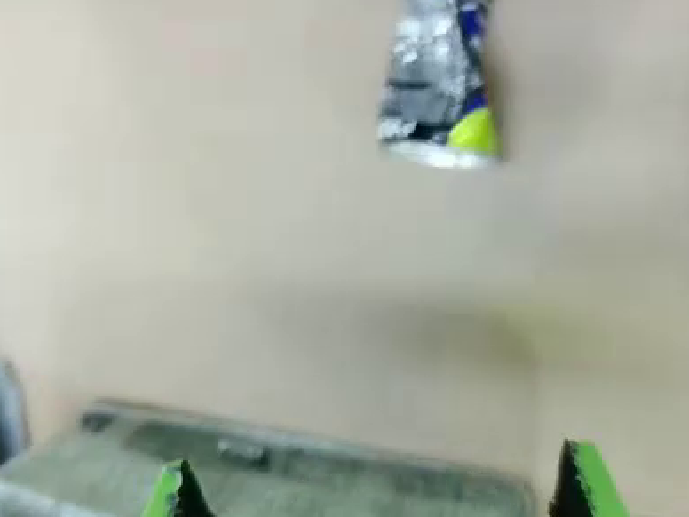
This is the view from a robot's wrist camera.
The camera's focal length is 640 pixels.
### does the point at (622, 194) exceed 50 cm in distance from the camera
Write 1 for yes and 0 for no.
0

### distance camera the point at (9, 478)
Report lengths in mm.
About 290 mm.

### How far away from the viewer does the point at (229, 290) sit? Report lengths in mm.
About 346 mm.

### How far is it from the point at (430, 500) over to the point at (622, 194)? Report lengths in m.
About 0.168 m.

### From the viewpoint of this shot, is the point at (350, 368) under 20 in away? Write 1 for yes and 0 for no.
1

